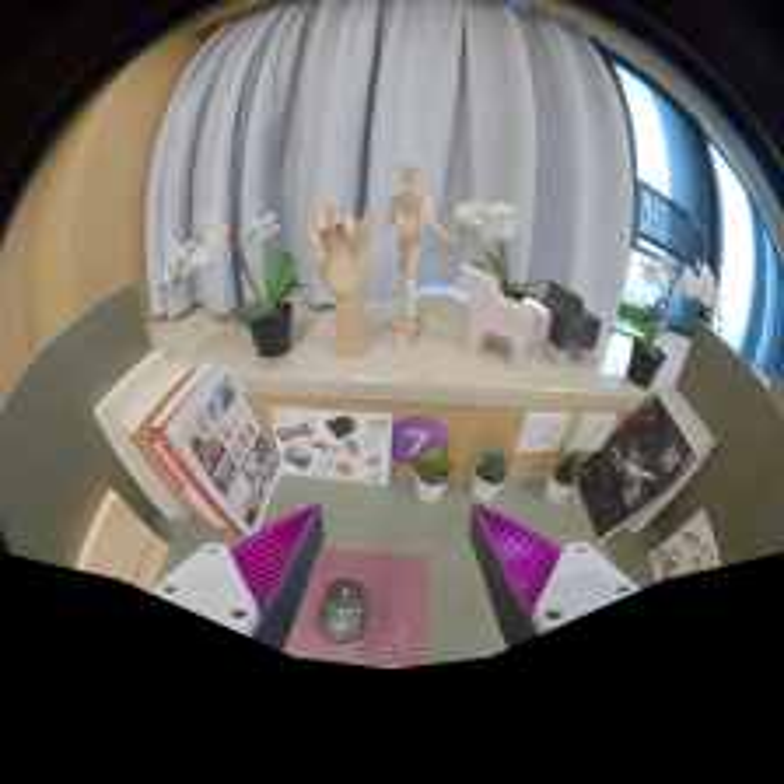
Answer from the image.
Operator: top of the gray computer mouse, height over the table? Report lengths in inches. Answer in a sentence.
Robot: The top of the gray computer mouse is 1.4 in above the table.
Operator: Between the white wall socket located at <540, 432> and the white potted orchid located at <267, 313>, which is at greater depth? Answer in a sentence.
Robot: Between the white wall socket located at <540, 432> and the white potted orchid located at <267, 313>, the greater distance from the camera belongs to the white wall socket.
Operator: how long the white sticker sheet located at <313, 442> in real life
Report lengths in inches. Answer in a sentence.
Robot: At full length, the white sticker sheet located at <313, 442> measures close to 8.1 in.
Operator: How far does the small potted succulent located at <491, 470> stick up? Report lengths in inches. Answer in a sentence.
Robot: As it sits, the small potted succulent located at <491, 470> is 3.8 in tall.
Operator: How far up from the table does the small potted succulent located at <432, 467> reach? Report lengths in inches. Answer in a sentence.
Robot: The small potted succulent located at <432, 467> stands 3.7 in high.
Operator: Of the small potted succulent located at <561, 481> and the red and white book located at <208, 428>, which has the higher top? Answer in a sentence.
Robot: The one that's taller is the red and white book.
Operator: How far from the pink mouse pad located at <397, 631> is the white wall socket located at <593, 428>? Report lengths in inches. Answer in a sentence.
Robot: The distance from the white wall socket located at <593, 428> to the pink mouse pad located at <397, 631> is 19.1 in.
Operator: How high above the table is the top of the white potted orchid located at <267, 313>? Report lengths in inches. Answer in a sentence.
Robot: Measured up from the table, the highest point of the white potted orchid located at <267, 313> is at 18.4 in.
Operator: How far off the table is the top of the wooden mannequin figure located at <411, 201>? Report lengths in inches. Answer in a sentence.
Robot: The top of the wooden mannequin figure located at <411, 201> is 20.7 in above the table.
